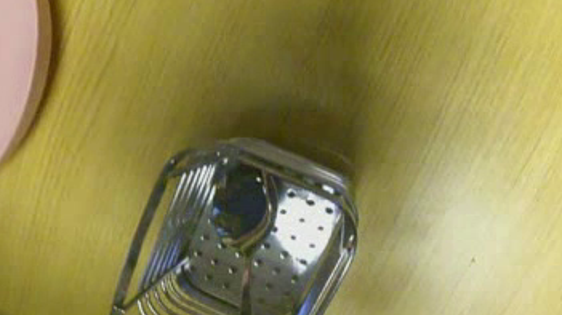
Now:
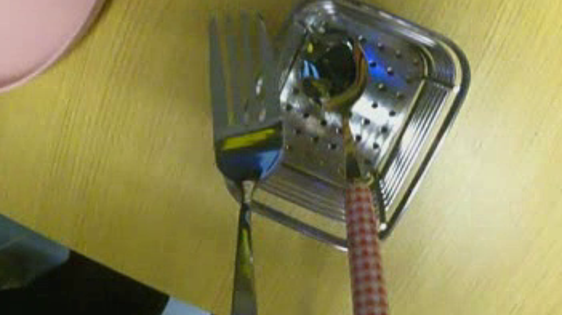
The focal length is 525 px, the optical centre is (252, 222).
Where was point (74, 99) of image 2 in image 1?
[8, 211]
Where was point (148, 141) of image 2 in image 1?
[77, 257]
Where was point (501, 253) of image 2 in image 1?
out of view
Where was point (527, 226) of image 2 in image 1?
out of view
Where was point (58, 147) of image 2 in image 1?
out of view
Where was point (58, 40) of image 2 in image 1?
out of view
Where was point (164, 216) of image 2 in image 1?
out of view
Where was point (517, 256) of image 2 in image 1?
out of view
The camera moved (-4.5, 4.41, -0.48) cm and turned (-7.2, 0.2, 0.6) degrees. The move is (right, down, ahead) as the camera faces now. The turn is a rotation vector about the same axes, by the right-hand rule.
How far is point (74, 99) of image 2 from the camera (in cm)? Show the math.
In image 1: (8, 211)
Lens distortion: too large to triangulate
Depth ≈ 31.4 cm
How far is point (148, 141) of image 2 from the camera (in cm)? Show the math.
In image 1: (77, 257)
Lens distortion: too large to triangulate
Depth ≈ 31.6 cm
